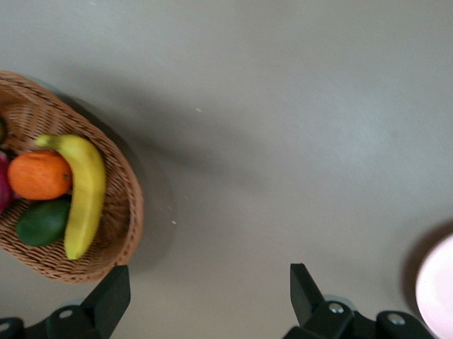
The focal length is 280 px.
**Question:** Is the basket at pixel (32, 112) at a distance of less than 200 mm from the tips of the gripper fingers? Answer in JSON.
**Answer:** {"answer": false}

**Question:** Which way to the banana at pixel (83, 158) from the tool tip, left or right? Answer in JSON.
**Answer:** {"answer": "left"}

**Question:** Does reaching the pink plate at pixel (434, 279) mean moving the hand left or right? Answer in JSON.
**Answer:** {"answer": "right"}

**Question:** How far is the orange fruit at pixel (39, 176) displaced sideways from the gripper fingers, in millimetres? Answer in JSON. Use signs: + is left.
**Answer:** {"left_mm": 242}

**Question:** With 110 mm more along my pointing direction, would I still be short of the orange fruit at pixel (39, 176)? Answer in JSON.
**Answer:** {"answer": true}

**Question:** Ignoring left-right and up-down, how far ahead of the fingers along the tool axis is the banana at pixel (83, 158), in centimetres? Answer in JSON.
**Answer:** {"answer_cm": 20.9}

